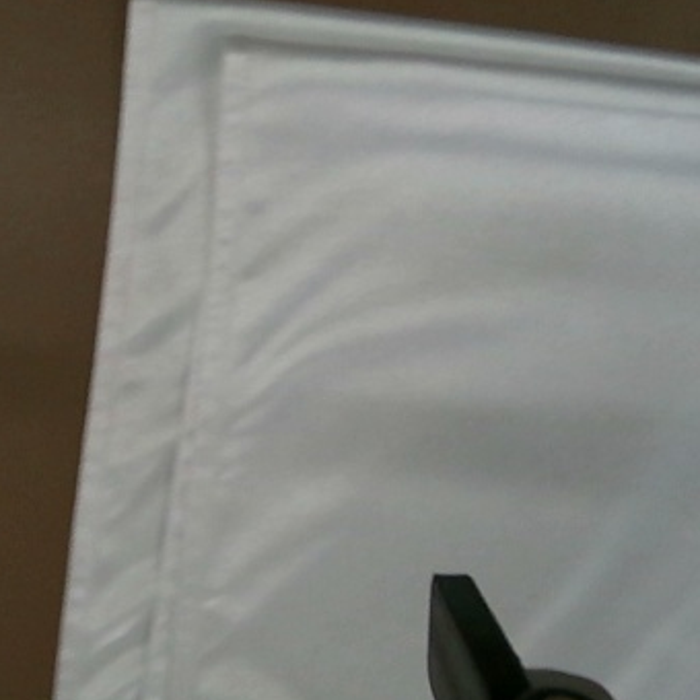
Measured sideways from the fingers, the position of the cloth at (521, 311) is 12.9cm right.
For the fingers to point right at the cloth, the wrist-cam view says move up.
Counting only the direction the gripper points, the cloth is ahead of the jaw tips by 18.5cm.
